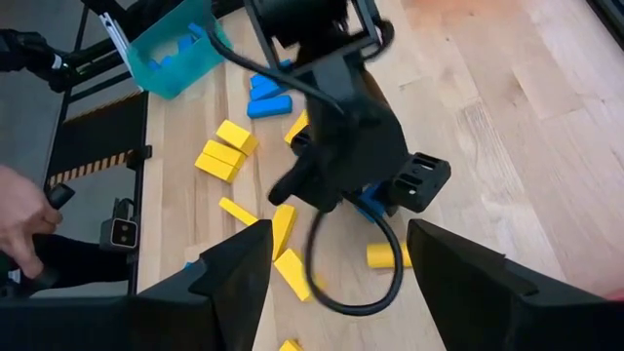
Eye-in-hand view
In the image, going from the blue block at (274, 106) to the short yellow block at (224, 171), is the direction up or down?
down
Is it true that advancing the gripper 23 in would make its fingertips overshoot the short yellow block at (224, 171)? Yes or no?
yes
Which way along the left-right axis of the frame is the hand from the short yellow block at (224, 171)?
right
